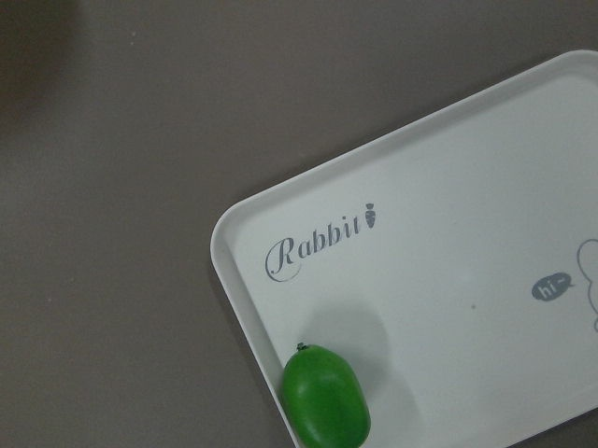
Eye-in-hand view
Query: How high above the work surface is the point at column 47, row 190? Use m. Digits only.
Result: 0.000
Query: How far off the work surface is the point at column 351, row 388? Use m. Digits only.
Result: 0.043
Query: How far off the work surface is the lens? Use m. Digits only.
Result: 0.306
